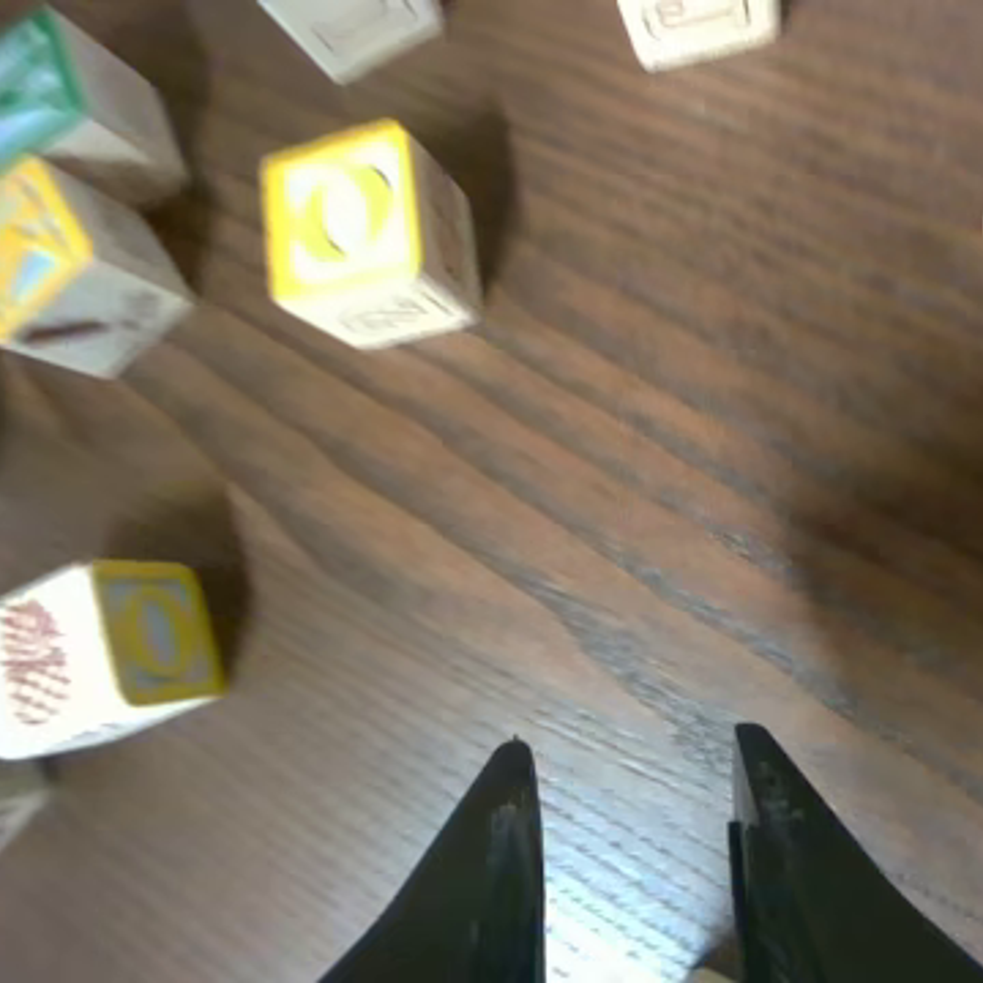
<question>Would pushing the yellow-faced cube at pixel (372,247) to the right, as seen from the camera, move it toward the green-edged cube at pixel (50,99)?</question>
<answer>No.</answer>
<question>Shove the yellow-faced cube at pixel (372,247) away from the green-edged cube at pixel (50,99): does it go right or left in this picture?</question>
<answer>Right.</answer>
